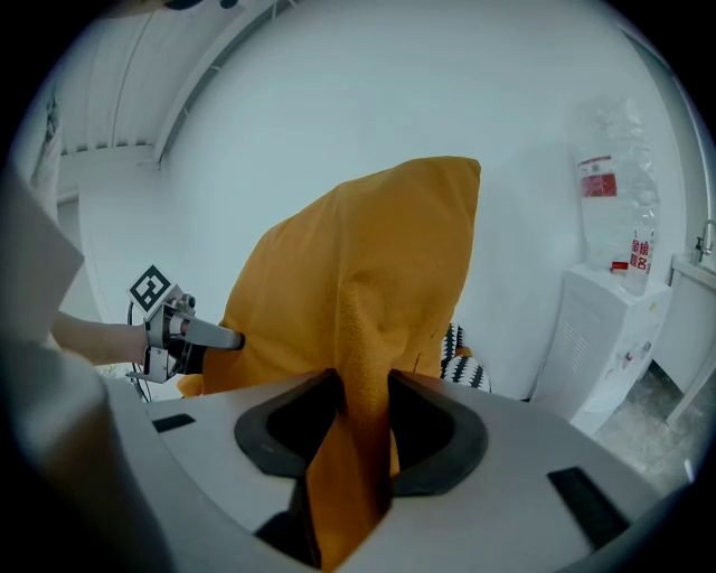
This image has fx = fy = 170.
| pixel column 257, row 231 range from camera | 79.3cm. |
| pixel column 497, row 184 range from camera | 40.3cm. |
| pixel column 484, row 240 range from camera | 47.8cm. |
| pixel column 425, row 142 range from camera | 43.7cm. |
